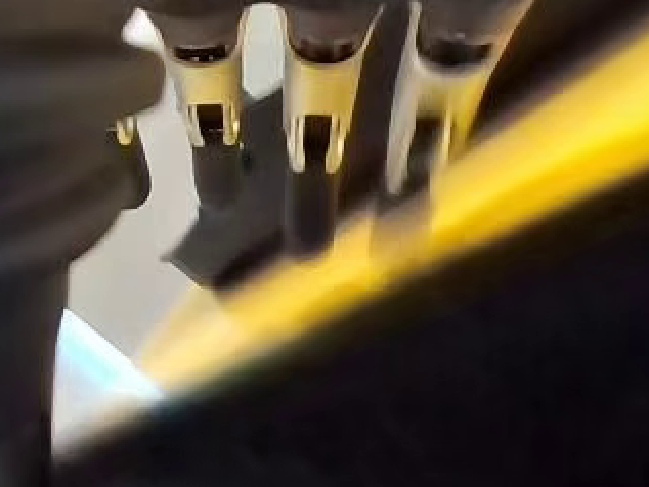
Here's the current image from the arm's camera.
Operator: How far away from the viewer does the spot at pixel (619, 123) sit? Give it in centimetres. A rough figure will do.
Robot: about 12 centimetres
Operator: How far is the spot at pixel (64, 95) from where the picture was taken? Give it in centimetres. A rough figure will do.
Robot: about 6 centimetres
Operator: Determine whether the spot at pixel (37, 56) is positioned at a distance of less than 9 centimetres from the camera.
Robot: yes
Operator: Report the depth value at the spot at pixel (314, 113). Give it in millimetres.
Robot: about 144 millimetres
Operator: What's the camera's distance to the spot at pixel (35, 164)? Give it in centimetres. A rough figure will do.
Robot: about 6 centimetres
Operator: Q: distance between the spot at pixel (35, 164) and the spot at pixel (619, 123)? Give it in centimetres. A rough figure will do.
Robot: about 10 centimetres
